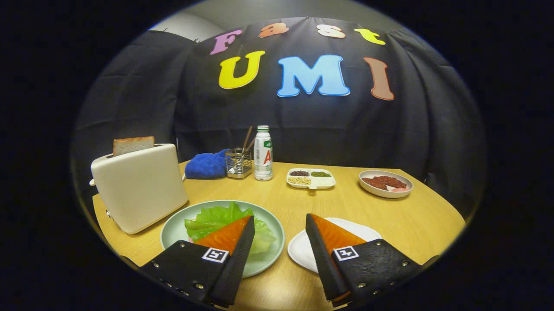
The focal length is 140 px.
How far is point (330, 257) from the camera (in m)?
0.065
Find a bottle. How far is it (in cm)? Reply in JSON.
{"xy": [263, 153], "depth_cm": 45.1}
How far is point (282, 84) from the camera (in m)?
0.604
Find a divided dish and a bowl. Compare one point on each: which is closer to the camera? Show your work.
Divided dish: pixel (311, 178), depth ~ 46.2 cm
Bowl: pixel (384, 183), depth ~ 38.3 cm
Depths: 38.3 < 46.2
Closer to the camera: bowl
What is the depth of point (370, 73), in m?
0.459
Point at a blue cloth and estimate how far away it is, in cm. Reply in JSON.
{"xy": [207, 165], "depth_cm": 46.3}
